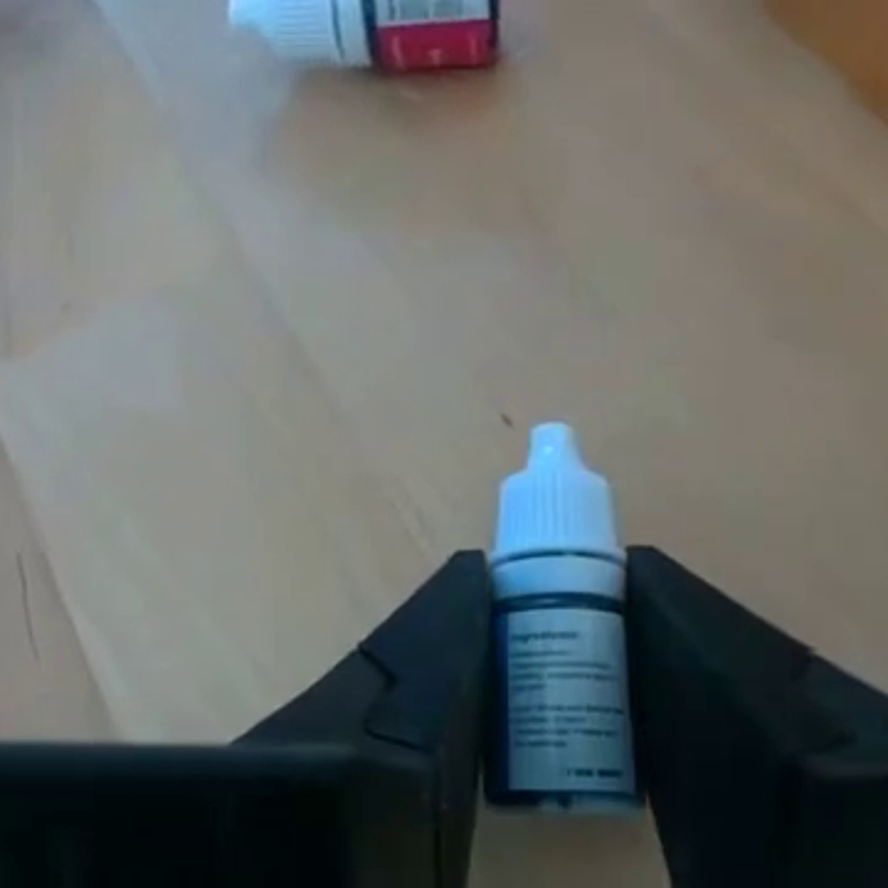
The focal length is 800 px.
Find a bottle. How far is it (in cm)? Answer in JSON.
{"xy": [561, 756], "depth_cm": 8.4}
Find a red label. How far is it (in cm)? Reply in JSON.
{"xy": [445, 45], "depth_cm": 13.7}
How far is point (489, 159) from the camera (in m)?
0.131
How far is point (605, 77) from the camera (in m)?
0.137
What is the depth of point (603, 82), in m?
0.137
